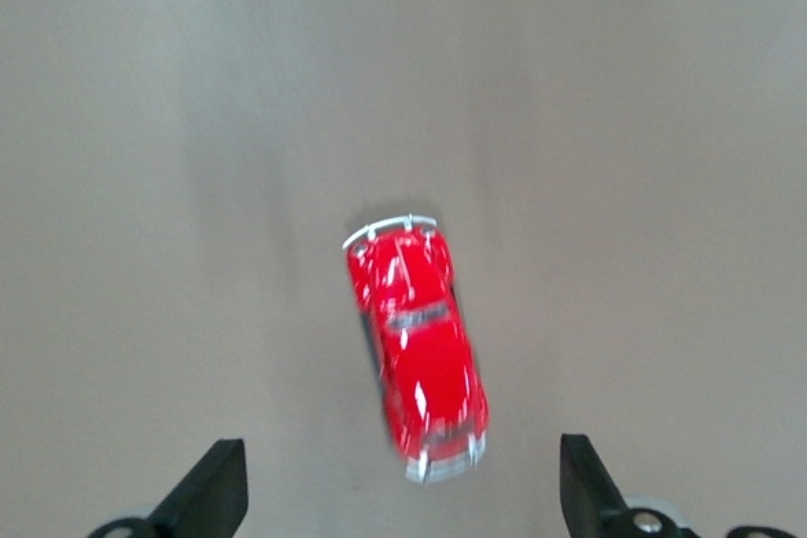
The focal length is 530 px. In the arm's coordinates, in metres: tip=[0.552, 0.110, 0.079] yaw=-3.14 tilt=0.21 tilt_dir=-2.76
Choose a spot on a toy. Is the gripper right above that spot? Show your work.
Toy: at (415, 347)
Where the gripper would land: (384, 385)
Gap right in the image ≈ 0.012 m
Gap up in the image ≈ 0.019 m
Image right, in the arm's axes = (cos(yaw), sin(yaw)) = (cos(-3.14), sin(-3.14)) = (-1.000, -0.002)
Image up, in the arm's axes = (-sin(yaw), cos(yaw)) = (0.002, -1.000)
Move = gap right · image right + gap up · image up = 0.012 · (-1.000, -0.002) + 0.019 · (0.002, -1.000) = (-0.012, -0.019) m
New position = tip + move = (0.552, 0.110) + (-0.012, -0.019) = (0.540, 0.091) m
Length of the move = √((-0.012)² + (-0.019)²) = 0.022 m
Lined up (within 0.02 m)? 0.022 ≥ 0.02, so no
